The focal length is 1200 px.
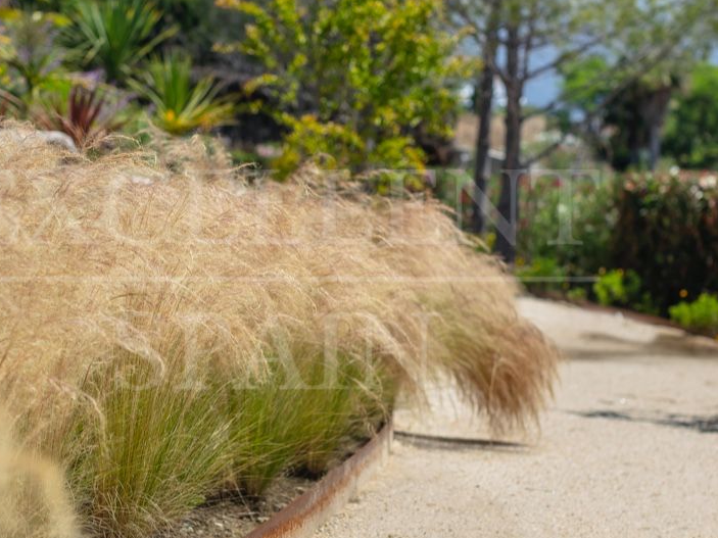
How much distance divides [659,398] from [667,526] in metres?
3.74

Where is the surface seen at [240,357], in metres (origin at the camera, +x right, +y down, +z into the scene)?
(-0.43, 0.32, 4.33)

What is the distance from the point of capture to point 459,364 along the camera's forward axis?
6.87 meters

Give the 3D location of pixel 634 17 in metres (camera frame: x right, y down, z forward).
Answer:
(4.58, -4.18, 20.40)

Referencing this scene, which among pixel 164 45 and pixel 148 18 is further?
pixel 164 45

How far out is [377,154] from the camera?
1174 centimetres

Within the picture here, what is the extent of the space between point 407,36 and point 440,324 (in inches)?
231

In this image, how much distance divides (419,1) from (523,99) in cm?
1174

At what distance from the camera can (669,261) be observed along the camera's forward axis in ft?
48.1

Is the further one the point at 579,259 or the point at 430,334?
the point at 579,259

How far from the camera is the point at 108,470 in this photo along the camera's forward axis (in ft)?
13.3

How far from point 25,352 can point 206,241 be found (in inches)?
54.5

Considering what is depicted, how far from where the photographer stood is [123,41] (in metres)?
18.8

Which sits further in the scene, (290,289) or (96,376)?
(290,289)

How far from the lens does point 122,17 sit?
18776 mm

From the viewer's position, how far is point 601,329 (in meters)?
13.6

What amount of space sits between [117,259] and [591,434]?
430 centimetres

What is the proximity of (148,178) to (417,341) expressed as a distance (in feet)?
5.92

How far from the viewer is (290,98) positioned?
12.7 m

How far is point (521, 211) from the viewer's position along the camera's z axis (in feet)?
62.0

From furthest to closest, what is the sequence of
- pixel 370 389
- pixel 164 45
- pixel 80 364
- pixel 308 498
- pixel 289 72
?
pixel 164 45 → pixel 289 72 → pixel 370 389 → pixel 308 498 → pixel 80 364

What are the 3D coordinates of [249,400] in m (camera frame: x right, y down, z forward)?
(-0.45, 0.55, 4.96)

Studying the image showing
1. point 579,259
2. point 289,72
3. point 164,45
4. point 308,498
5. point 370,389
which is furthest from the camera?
point 164,45
